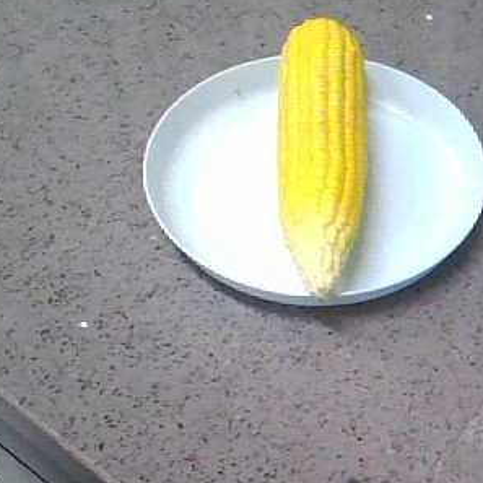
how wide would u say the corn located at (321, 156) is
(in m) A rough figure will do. 0.04 metres
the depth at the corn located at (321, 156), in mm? 392 millimetres
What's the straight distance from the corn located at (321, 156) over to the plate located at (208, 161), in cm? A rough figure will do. 9 centimetres
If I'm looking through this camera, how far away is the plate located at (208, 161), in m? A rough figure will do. 0.45 metres
